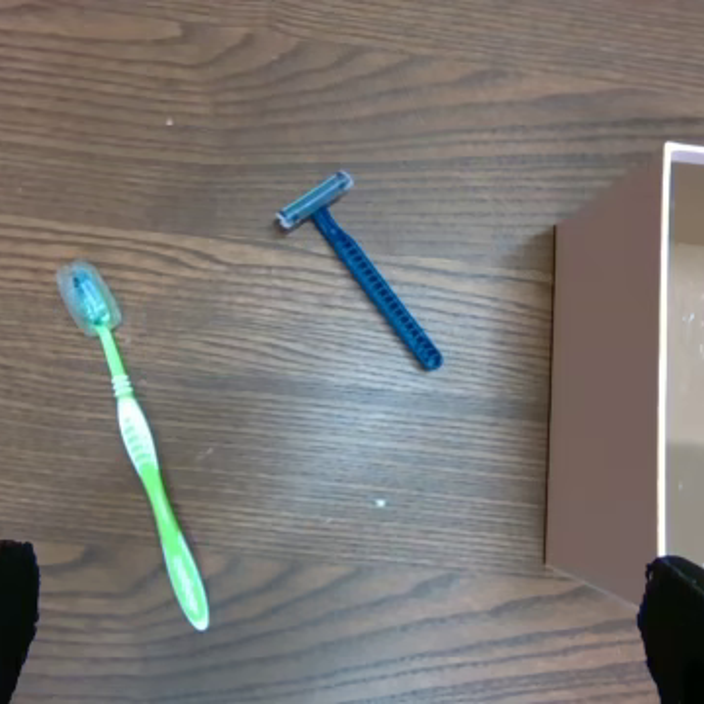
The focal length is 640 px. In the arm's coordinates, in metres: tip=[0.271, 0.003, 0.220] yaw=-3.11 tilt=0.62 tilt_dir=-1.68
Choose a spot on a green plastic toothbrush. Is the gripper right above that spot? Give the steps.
Green plastic toothbrush: pixel (85, 290)
Where the gripper would land: (286, 490)
Offset right in the picture ≈ -0.099 m
Offset up in the picture ≈ 0.094 m
Picture right, in the arm's axes = (cos(yaw), sin(yaw)) = (cos(-3.11), sin(-3.11)) = (-1.000, -0.032)
Picture up, in the arm's axes = (-sin(yaw), cos(yaw)) = (0.032, -1.000)
Move = offset right × picture right + offset up × picture up = -0.099 × (-1.000, -0.032) + 0.094 × (0.032, -1.000) = (0.102, -0.091) m
New position = tip + move = (0.271, 0.003) + (0.102, -0.091) = (0.373, -0.088) m
Length of the move = √(0.102² + (-0.091)²) = 0.137 m
Lined up (within 0.02 m)? 0.137 ≥ 0.02, so no
